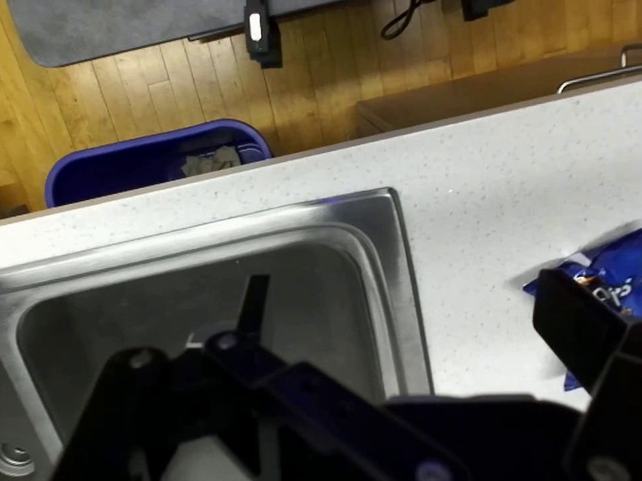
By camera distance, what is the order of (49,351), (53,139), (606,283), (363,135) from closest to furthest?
(606,283), (49,351), (363,135), (53,139)

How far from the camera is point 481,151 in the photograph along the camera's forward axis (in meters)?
0.44

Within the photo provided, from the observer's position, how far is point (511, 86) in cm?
97.3

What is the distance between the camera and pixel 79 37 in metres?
0.40

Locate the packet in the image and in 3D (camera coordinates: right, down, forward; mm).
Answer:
[635,257], at (280, 15, 440)

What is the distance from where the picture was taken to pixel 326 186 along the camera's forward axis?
446 mm

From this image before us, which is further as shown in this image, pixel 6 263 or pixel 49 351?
pixel 49 351

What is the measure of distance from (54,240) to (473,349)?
427mm

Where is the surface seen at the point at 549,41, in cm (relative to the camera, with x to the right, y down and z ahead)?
(57.7, -50.5, 124.0)

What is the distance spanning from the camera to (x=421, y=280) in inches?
18.98

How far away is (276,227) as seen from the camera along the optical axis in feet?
1.49

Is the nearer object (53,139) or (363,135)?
(363,135)

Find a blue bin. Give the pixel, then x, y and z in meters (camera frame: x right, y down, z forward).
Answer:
(147, 143), at (-0.291, -0.163, 0.811)

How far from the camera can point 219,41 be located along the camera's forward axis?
3.942ft

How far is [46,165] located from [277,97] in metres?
0.64

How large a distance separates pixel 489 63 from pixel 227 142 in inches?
27.73

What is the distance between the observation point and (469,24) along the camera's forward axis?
1216 mm

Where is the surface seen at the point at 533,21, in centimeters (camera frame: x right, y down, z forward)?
(52.9, -54.8, 122.2)

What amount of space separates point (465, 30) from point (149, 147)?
83.8 cm
